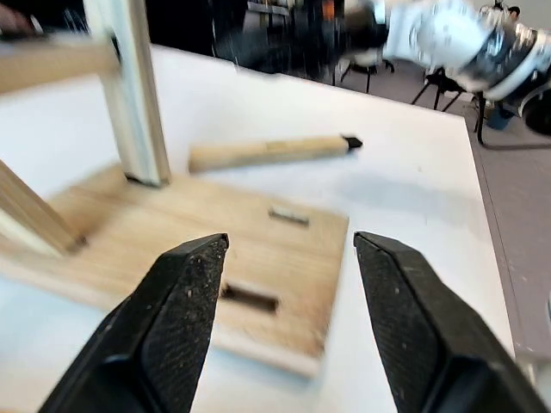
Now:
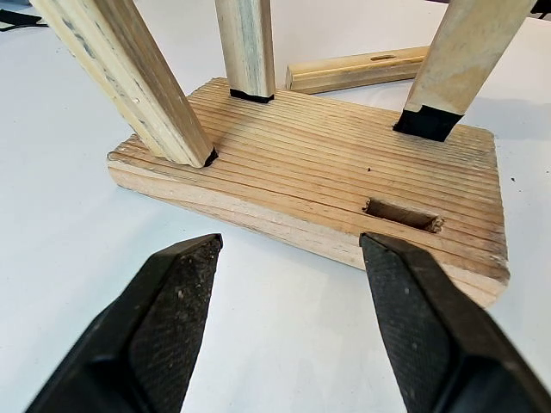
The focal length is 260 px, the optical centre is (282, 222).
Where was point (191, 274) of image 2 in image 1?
on the gripper
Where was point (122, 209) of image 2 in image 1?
out of view
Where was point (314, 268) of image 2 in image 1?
hidden
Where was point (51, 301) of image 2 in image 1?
out of view
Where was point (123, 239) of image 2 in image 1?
out of view
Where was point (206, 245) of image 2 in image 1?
on the gripper
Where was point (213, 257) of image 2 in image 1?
on the gripper
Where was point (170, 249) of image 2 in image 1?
on the gripper
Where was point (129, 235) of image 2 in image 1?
out of view
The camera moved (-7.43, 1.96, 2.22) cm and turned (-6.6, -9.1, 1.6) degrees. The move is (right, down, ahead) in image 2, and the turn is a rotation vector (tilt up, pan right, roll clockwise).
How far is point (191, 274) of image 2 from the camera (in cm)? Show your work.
In image 1: it moves with the camera, so can't triangulate
Depth: about 7.5 cm
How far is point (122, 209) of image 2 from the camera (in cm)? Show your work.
In image 1: out of view, so can't triangulate
Depth: about 18.4 cm
